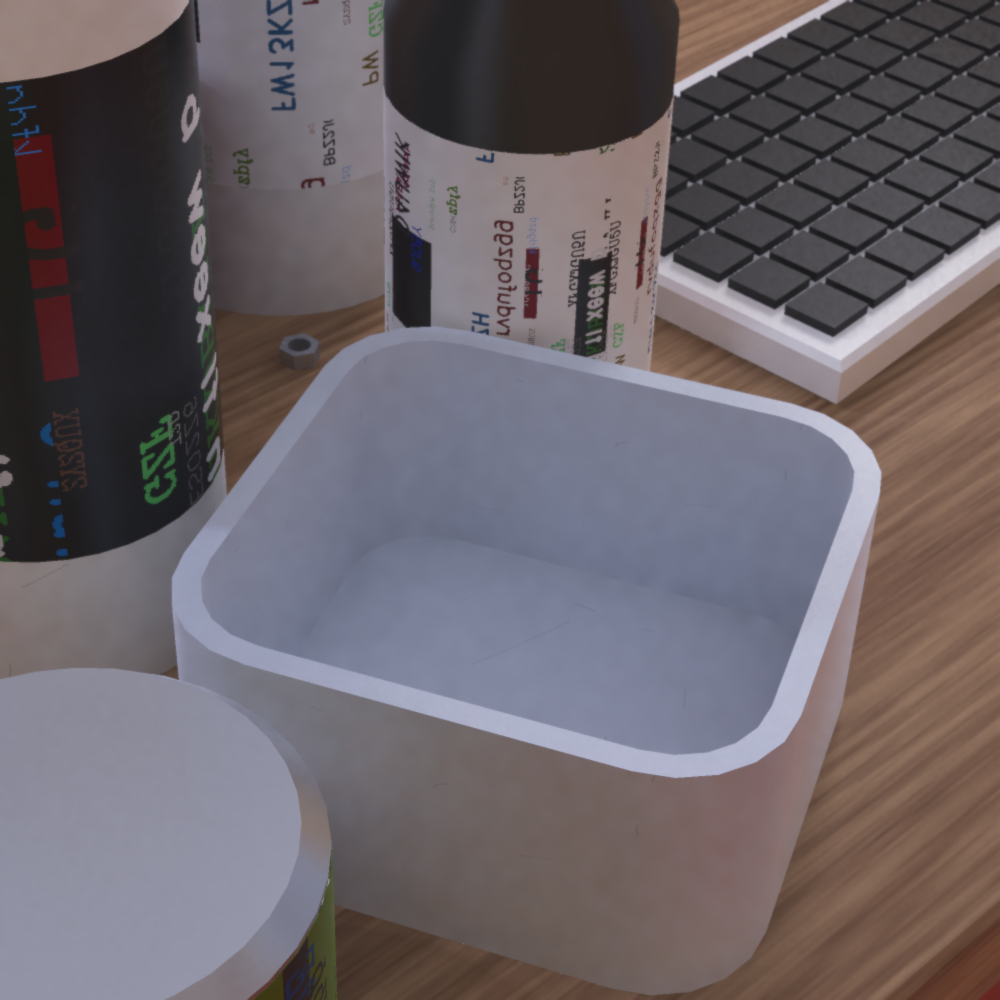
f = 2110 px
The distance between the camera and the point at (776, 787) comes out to 0.38 m.
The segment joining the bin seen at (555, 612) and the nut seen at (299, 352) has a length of 0.12 m.
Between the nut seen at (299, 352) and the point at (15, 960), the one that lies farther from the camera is the nut seen at (299, 352).
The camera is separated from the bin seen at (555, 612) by 0.49 m.
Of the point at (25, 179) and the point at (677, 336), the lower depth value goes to the point at (25, 179).
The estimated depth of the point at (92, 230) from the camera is 0.40 m.
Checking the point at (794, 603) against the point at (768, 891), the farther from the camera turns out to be the point at (794, 603).
